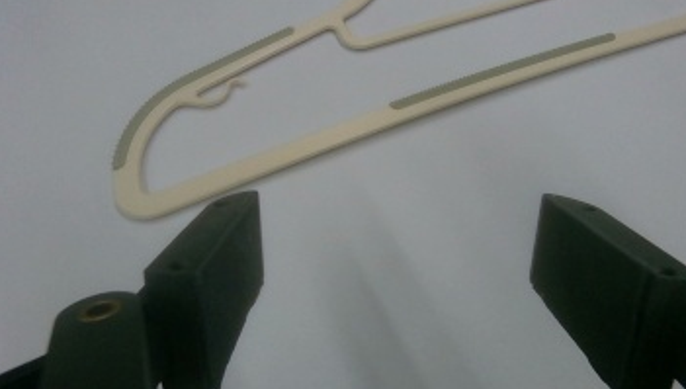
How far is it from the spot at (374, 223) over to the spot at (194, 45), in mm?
About 142 mm.
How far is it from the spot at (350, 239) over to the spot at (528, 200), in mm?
About 87 mm.
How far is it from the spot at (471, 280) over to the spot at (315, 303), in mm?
About 67 mm.
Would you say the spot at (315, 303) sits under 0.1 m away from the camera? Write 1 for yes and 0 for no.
0
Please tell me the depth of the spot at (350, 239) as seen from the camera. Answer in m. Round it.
About 0.19 m.
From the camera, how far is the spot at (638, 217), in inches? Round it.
About 8 in.
